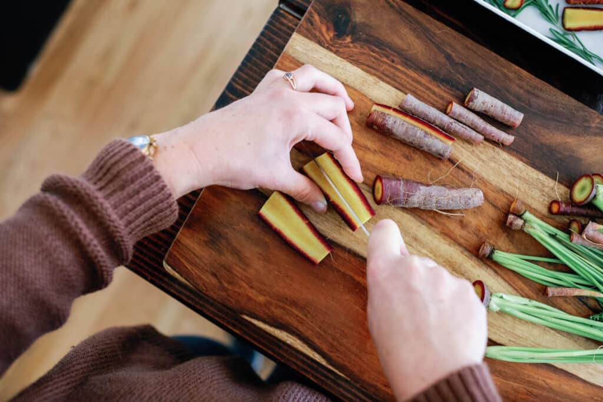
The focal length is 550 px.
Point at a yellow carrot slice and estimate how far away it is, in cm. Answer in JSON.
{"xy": [343, 189], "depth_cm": 46.7}
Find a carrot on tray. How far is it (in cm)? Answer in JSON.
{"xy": [423, 195], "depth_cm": 46.8}
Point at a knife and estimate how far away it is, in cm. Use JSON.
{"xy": [336, 190], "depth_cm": 46.6}
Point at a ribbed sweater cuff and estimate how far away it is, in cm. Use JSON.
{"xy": [132, 189], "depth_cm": 39.1}
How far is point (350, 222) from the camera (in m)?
0.465
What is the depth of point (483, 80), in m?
0.501
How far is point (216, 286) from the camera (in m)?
0.459
